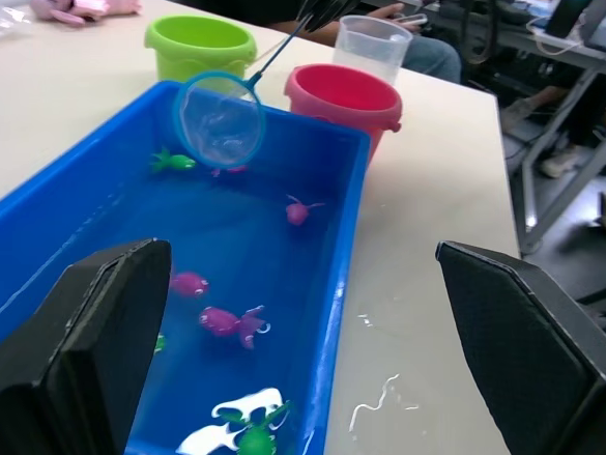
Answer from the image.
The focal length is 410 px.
Prompt: Please tell me the depth of point (361, 166) as seen from the camera. Report lengths in centimetres.
Response: 32.8

Prompt: How far off is point (493, 381) from whoever took this picture? Report lengths in centimetres.
Response: 7.8

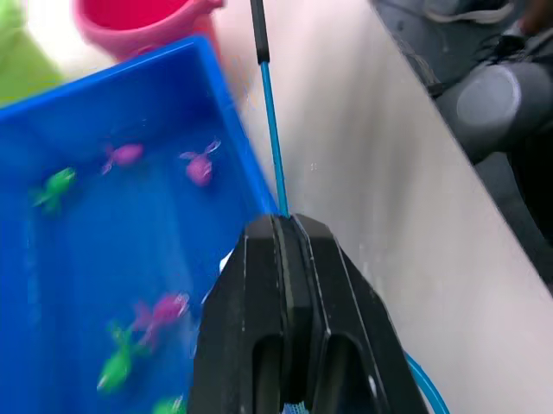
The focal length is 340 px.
Prompt: Please tell me the depth of point (465, 165) as seen from the camera. Report lengths in centimetres.
Response: 26.8

Prompt: How far off is point (473, 225) from whoever took this picture? Report lengths in centimetres.
Response: 24.5

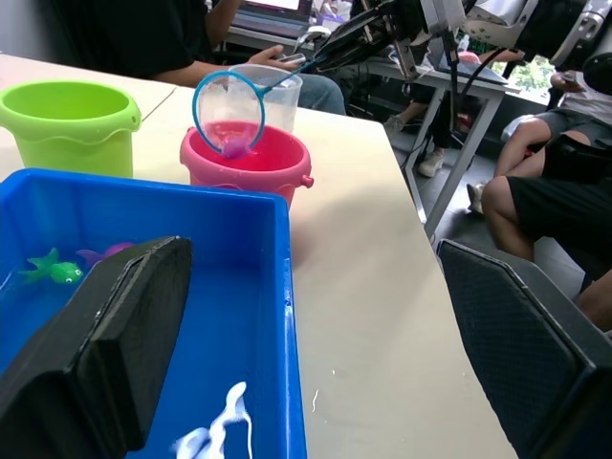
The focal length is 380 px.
Prompt: Please tell me the depth of point (47, 248) as seen from the camera. Report lengths in centimetres.
Response: 27.8

Prompt: How far off is point (159, 393) from whoever took this picture? Report lengths in centimetres.
Response: 7.4

